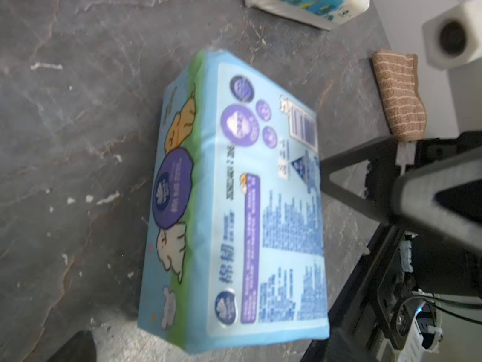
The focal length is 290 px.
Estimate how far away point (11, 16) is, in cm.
14.9
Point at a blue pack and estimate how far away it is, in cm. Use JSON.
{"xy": [234, 281], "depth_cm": 12.7}
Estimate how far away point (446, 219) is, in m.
0.125
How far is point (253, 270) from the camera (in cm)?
13.4
